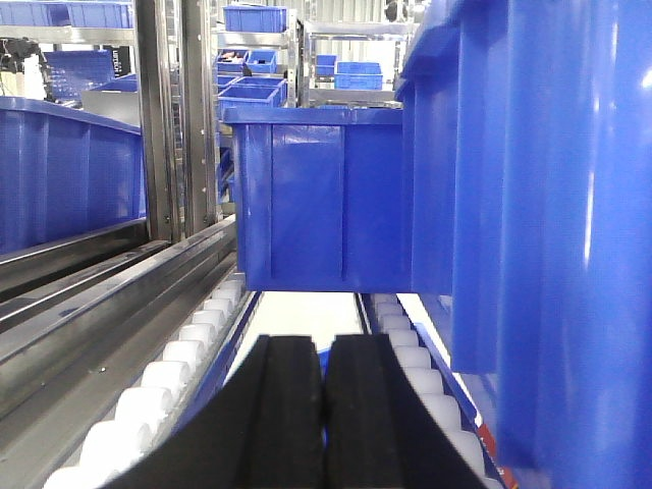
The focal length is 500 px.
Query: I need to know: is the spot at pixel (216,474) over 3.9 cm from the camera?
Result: Yes
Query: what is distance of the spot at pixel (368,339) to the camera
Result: 10.3 cm
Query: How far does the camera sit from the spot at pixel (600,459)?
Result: 13.9 cm
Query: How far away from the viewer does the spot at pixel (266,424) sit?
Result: 8.1 cm
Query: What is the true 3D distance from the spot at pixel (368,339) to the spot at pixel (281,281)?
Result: 41.7 cm
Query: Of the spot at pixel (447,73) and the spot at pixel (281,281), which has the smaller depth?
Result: The spot at pixel (447,73)
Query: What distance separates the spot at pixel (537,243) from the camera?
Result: 16.8 cm
